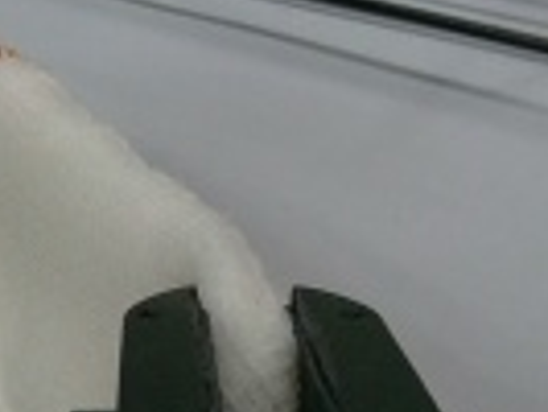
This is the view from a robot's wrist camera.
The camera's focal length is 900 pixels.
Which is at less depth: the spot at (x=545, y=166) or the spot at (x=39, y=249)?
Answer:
The spot at (x=39, y=249)
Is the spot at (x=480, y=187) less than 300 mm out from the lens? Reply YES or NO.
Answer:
YES
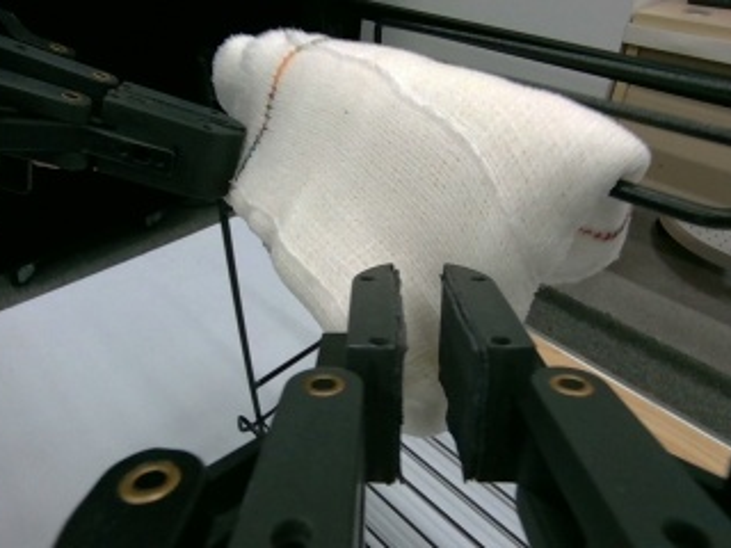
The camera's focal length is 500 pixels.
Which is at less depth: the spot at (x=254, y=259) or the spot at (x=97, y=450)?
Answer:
The spot at (x=97, y=450)
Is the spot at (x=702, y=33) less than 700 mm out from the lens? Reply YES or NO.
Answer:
NO
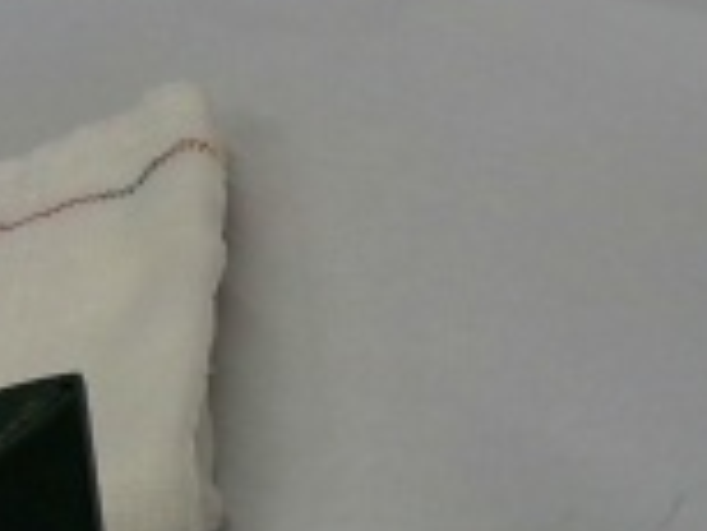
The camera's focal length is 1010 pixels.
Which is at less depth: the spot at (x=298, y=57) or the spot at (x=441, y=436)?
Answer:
The spot at (x=441, y=436)
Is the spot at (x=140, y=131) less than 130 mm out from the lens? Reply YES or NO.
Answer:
NO
